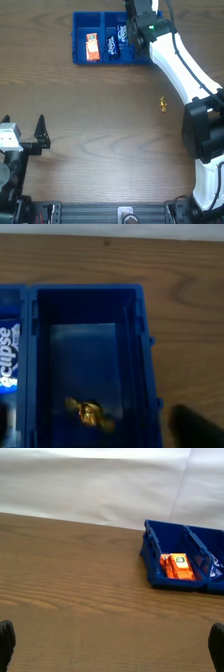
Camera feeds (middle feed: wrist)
gap between jaw tips and the gold candy at pixel [90, 413], in centimetres? Roughly is fine.
12cm.
